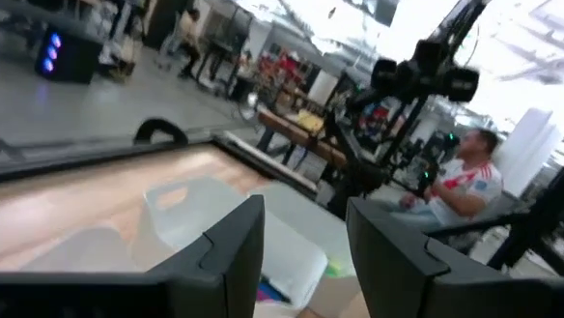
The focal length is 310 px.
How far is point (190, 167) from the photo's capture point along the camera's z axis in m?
0.625

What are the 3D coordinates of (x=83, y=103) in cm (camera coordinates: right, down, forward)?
(-179.5, -49.8, 281.2)

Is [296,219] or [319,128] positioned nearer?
[296,219]

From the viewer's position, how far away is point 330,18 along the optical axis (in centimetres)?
404.2

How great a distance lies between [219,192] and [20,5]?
3800 mm

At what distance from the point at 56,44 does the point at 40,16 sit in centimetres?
51.0

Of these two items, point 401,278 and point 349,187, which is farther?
point 349,187

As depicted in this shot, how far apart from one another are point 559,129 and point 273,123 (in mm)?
3461

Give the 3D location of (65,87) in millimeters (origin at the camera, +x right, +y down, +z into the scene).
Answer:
(-2065, -680, 2957)

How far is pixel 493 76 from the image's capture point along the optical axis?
373.8 cm

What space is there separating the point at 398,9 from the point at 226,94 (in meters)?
2.480

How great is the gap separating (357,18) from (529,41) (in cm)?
194.3

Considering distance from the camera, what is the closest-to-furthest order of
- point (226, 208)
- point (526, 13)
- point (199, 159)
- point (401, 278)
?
point (401, 278) → point (226, 208) → point (199, 159) → point (526, 13)

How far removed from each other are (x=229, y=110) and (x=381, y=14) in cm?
225.2

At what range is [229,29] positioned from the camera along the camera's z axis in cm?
429.5

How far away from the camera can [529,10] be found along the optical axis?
3.337m

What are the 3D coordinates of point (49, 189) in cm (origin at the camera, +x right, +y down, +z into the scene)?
(-27.9, 3.7, 37.2)

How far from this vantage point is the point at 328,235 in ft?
1.731

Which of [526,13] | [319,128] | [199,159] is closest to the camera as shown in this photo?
[199,159]

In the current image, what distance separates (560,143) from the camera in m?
3.384

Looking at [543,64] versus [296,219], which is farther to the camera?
[543,64]

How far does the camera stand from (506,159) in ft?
11.926

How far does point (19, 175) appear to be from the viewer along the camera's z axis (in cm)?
36.2
